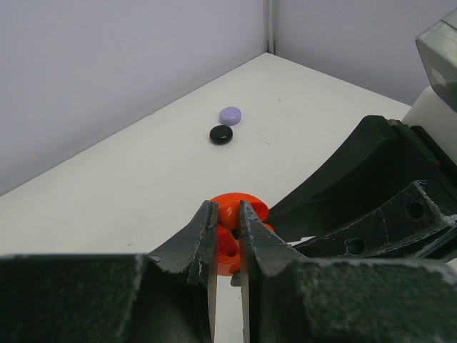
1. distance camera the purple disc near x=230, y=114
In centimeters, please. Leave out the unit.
62
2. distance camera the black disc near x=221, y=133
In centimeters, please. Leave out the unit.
58
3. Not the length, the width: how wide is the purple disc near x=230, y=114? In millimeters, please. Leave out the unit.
48
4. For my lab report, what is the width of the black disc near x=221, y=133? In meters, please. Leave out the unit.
0.05
